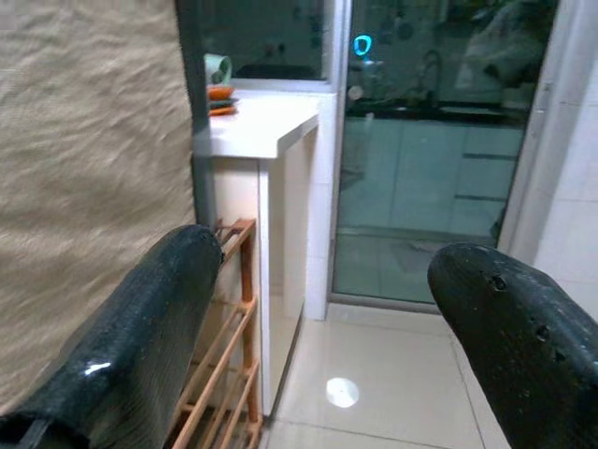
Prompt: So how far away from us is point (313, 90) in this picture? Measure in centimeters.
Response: 103.3

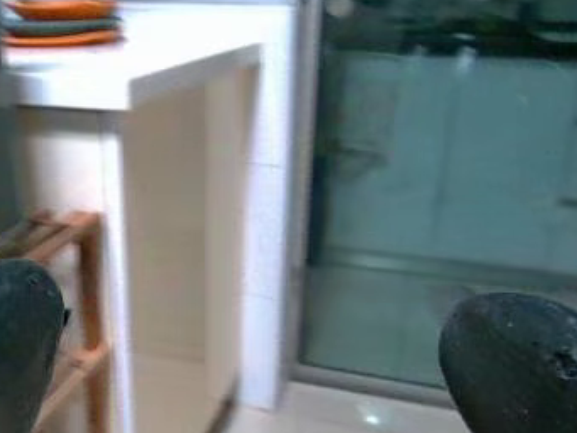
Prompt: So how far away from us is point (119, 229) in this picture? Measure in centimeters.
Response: 77.3

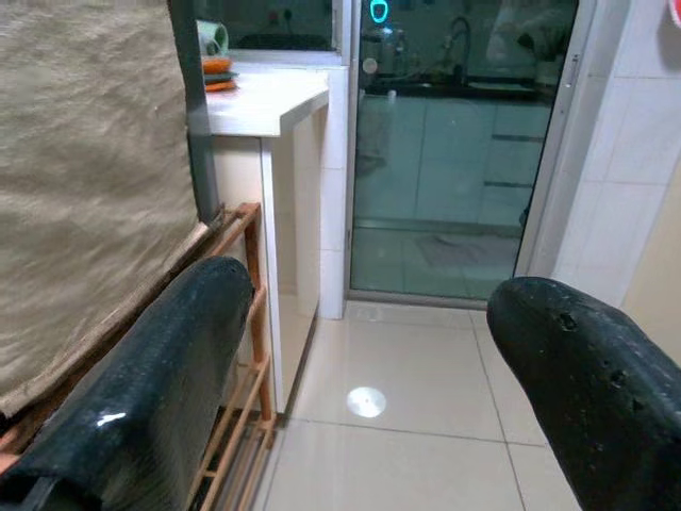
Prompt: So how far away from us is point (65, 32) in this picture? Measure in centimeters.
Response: 32.4

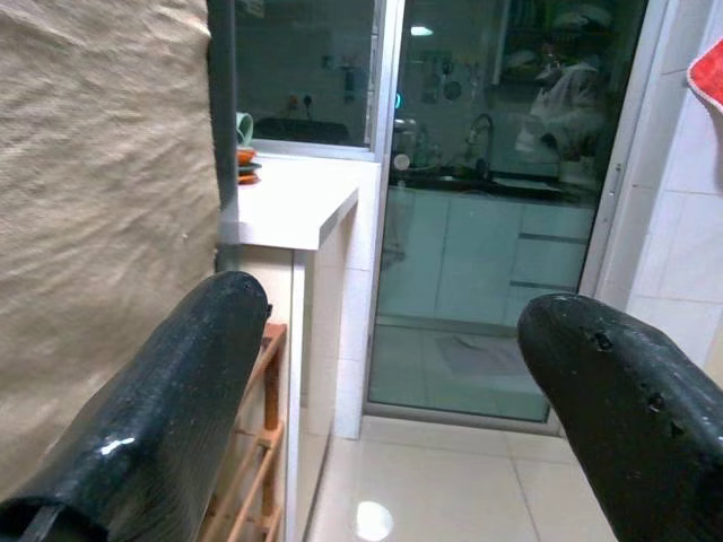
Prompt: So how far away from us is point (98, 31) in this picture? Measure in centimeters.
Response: 25.3

